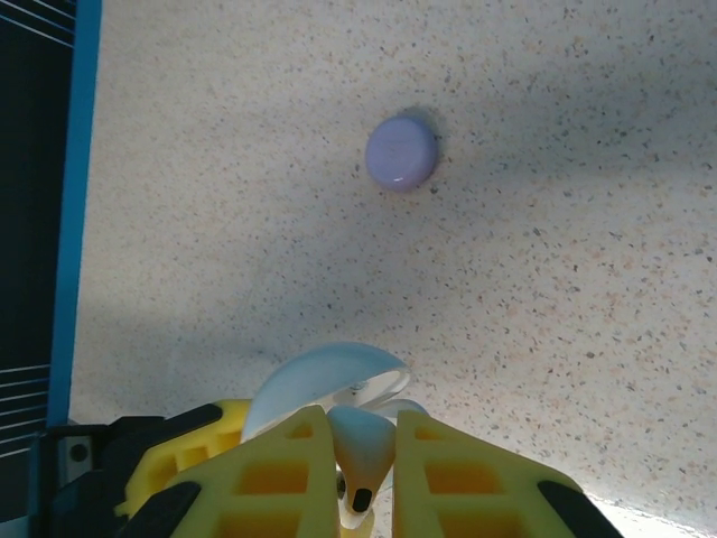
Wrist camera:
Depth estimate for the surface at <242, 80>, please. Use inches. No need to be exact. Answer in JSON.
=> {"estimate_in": 15}
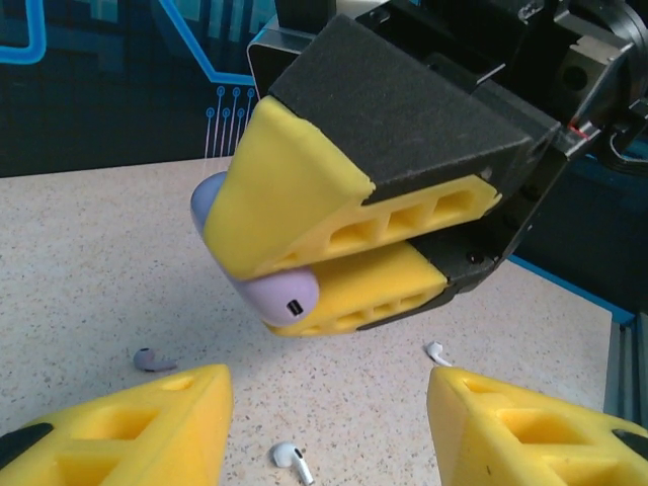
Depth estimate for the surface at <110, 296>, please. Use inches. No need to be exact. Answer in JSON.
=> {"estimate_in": 15}
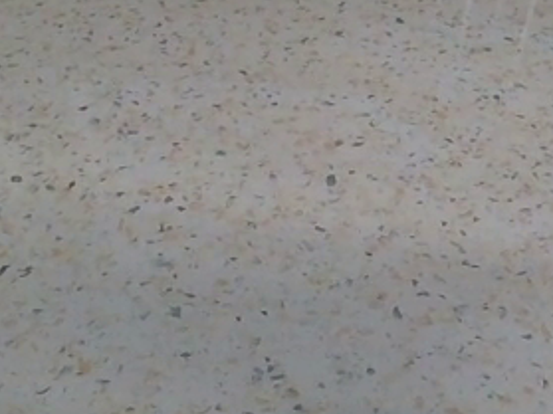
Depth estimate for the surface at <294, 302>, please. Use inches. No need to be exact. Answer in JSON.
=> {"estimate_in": 8}
